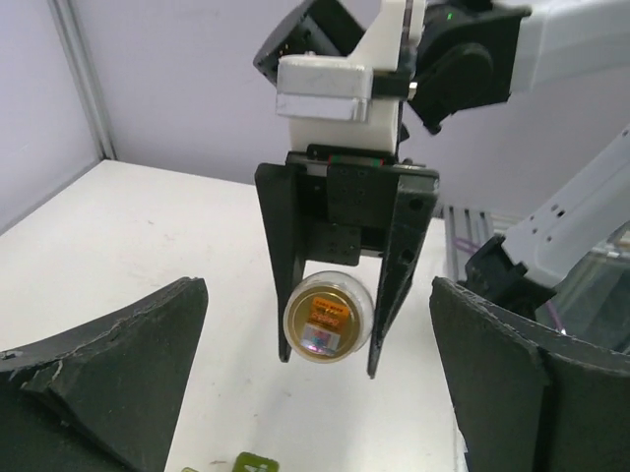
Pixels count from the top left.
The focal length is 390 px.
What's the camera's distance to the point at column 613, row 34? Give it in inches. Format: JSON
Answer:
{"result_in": 9.9}
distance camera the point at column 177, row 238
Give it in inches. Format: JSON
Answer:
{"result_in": 24.7}
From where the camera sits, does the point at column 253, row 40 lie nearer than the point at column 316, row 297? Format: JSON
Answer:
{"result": false}
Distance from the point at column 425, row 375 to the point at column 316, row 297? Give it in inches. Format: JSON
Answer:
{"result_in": 13.2}
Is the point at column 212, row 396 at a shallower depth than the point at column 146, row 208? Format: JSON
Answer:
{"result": true}
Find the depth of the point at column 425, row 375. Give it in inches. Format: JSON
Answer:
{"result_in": 18.4}
